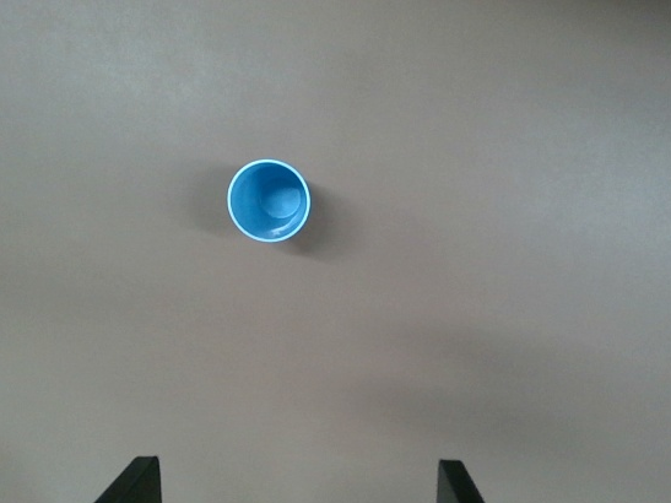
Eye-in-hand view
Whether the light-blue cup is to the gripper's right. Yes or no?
no
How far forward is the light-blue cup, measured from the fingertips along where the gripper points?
40.7 cm
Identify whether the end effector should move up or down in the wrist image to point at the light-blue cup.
up
